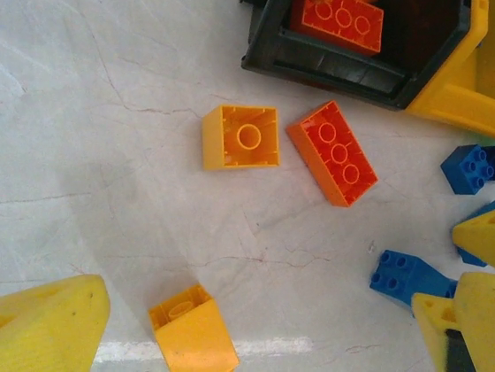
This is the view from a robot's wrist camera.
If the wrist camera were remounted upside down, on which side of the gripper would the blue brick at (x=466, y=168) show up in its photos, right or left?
left
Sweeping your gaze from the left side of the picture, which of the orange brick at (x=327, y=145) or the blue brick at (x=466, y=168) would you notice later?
the blue brick
